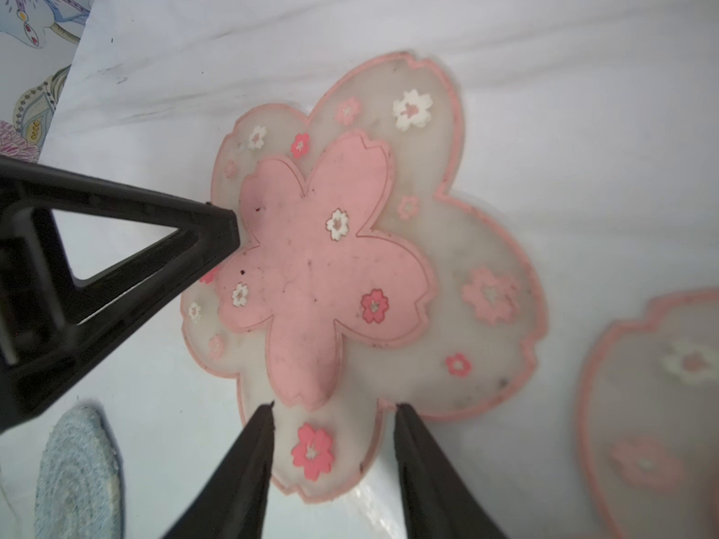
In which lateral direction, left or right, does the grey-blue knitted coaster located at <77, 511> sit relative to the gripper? Left.
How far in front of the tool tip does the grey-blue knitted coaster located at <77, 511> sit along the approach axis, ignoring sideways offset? 1.6 in.
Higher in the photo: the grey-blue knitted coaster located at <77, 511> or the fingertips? The fingertips.
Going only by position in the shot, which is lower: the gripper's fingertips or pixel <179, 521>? Pixel <179, 521>.
